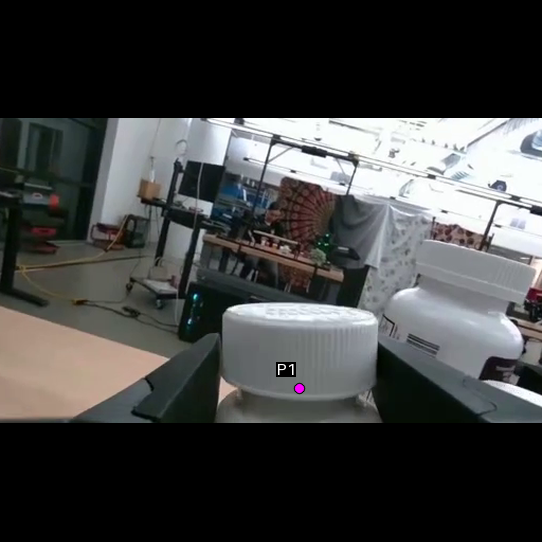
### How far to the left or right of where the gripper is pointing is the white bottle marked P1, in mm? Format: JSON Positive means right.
{"right_mm": -3}

